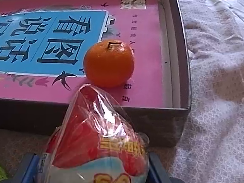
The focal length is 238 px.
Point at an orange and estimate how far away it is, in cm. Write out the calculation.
Pixel: (108, 63)
Endpoints: (83, 64), (134, 64)
Apparent size = 134 - 83 = 51 px
Physical size: about 3.6 cm
Distance from the camera = focal length * physical size / apparent size = 238 * 3.6 / 51 = 16.8 cm
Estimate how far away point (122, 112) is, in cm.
12.6
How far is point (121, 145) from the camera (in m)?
0.091
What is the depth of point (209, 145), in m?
0.135
